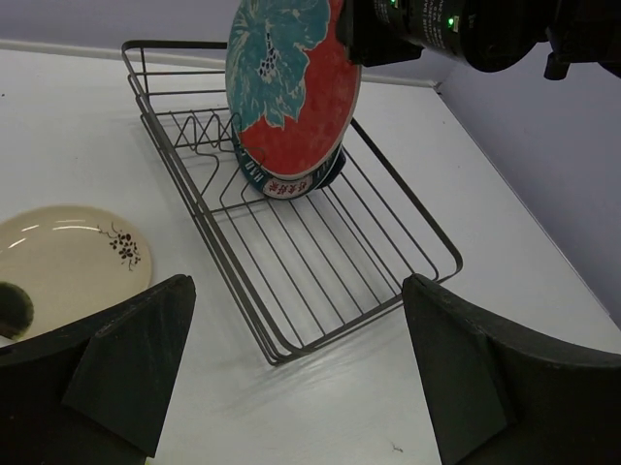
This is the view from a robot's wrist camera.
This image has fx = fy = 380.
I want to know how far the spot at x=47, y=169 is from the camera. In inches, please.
The camera is 16.6 inches from the spot at x=47, y=169.
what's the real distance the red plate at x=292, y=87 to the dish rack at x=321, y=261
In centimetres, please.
Close to 21.5 centimetres.
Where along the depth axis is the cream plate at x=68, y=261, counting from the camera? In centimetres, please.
I'd say 37.3 centimetres.
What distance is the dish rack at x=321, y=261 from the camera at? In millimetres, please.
497 millimetres, roughly.
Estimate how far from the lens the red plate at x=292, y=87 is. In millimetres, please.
402 millimetres.
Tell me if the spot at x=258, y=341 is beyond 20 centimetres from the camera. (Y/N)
Y.
